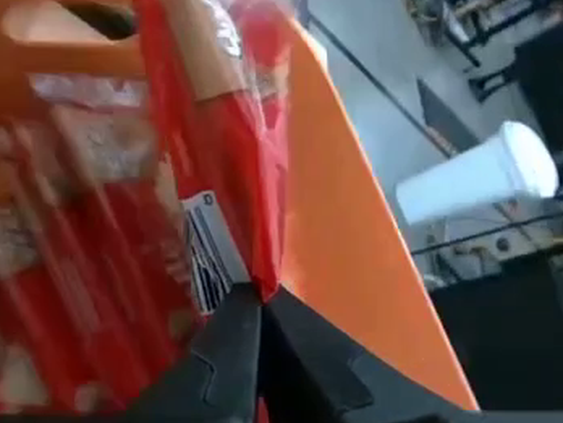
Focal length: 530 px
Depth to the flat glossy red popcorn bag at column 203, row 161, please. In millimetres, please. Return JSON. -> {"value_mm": 107}
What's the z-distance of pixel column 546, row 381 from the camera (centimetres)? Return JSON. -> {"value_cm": 216.1}
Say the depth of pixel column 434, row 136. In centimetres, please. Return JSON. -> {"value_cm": 353.3}
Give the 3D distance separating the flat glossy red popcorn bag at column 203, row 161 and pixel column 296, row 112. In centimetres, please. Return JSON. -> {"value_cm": 14.6}
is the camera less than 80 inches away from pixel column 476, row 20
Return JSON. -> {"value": false}
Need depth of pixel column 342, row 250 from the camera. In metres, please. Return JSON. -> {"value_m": 0.245}
